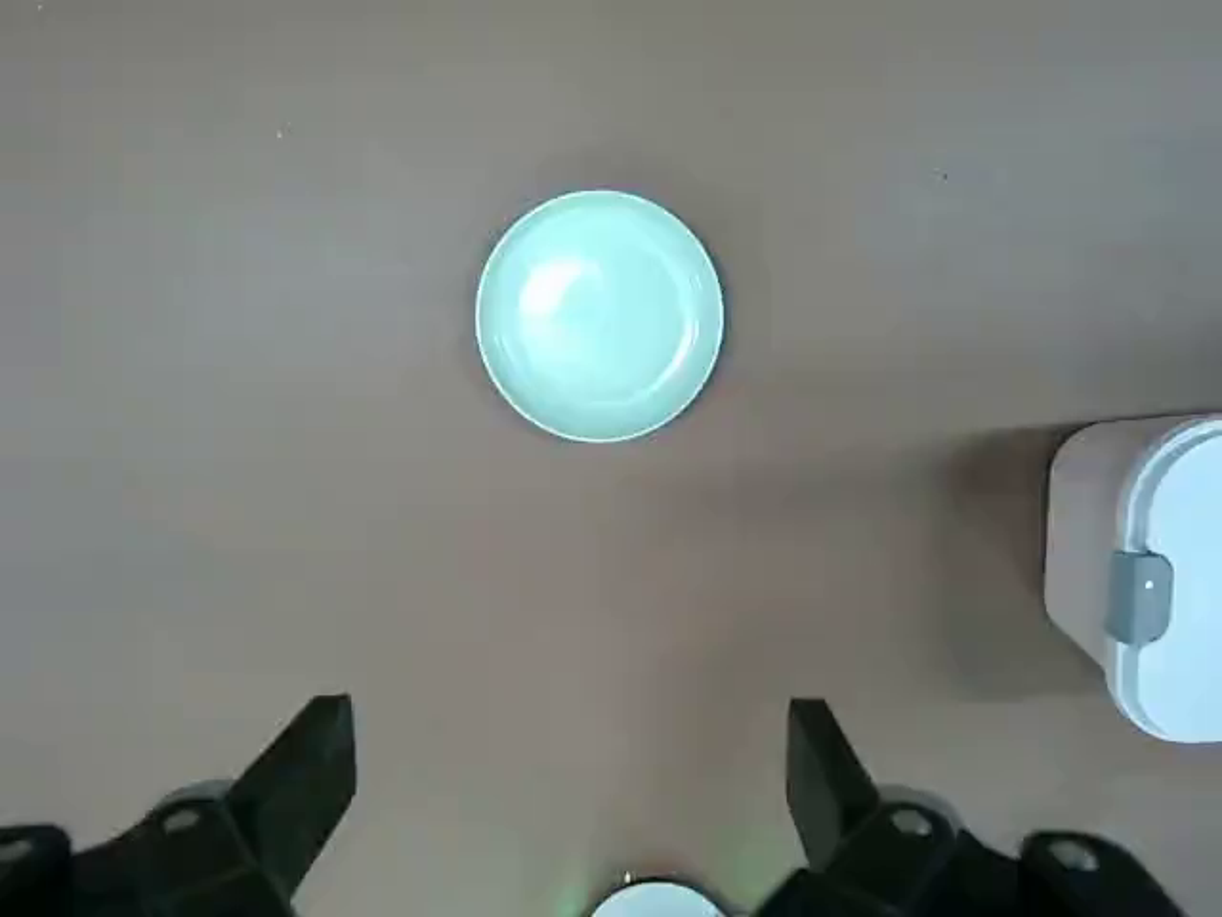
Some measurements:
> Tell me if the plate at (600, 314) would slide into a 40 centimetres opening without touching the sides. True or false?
true
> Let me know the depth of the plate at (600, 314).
61.4 centimetres
